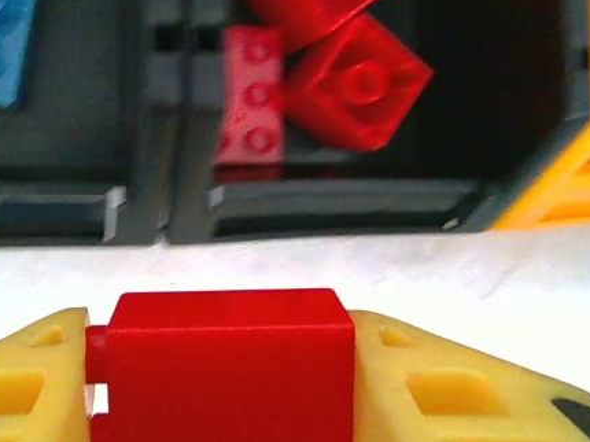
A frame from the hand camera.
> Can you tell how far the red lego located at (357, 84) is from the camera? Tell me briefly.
Its depth is about 0.176 metres.
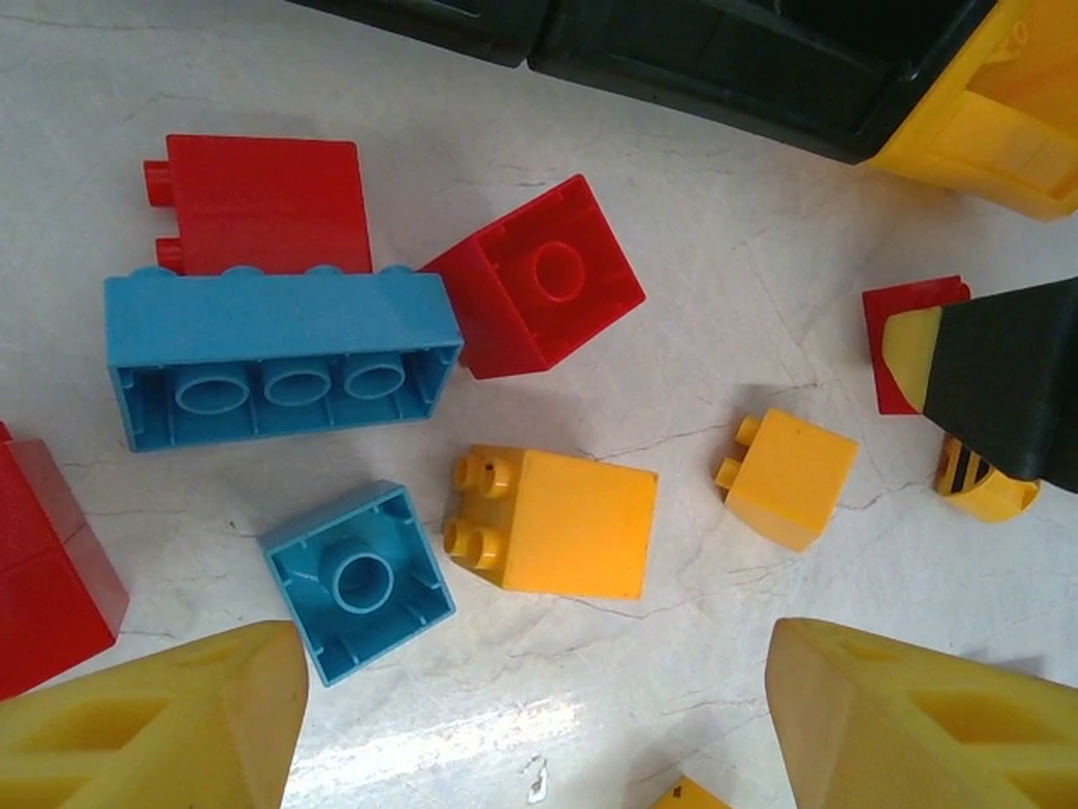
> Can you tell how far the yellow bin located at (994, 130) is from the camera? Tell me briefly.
Its depth is about 0.220 metres.
